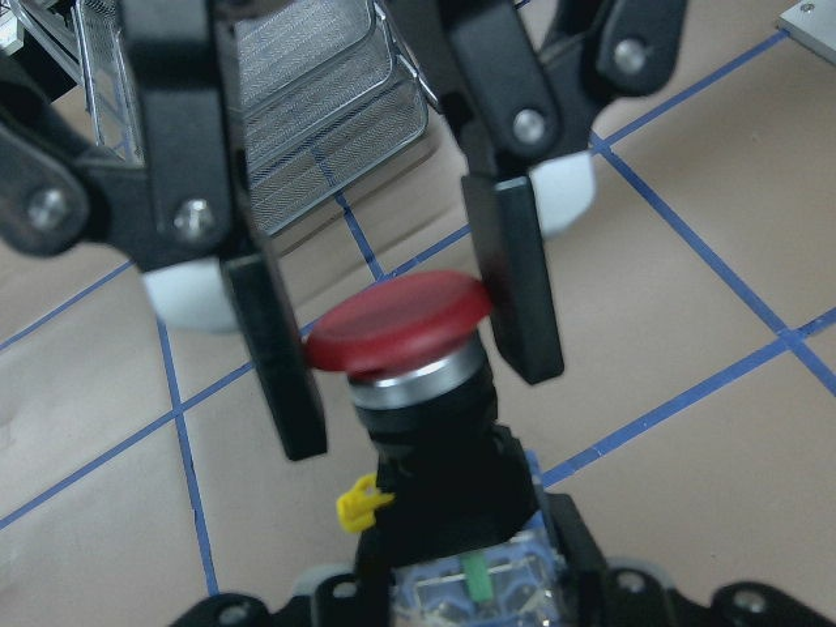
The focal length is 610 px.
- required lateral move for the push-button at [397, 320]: left
